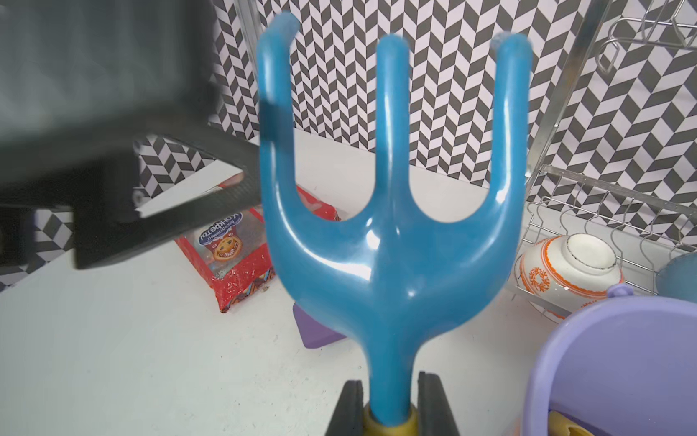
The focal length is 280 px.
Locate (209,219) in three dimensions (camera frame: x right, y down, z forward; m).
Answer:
(-0.054, 0.001, 0.114)

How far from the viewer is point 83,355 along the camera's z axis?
1.159ft

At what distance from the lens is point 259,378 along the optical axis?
1.042ft

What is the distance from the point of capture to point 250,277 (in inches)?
15.41

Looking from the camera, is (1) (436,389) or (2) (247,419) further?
(2) (247,419)

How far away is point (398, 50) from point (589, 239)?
33.8 centimetres

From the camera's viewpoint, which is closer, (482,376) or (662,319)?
(662,319)

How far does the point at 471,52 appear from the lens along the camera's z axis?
44.9 centimetres

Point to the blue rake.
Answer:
(392,249)

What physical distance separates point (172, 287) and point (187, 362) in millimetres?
118

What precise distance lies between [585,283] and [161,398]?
462mm

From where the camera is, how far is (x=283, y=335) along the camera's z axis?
351 millimetres

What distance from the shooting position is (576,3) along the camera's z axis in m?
0.353

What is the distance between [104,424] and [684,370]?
1.650 feet

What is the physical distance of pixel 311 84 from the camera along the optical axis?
0.663m

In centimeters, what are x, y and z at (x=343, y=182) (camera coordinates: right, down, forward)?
(-0.6, -6.7, 58.4)

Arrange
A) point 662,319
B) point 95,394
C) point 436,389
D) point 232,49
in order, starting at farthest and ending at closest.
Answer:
point 232,49, point 95,394, point 662,319, point 436,389

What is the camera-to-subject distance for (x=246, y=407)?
0.979 ft
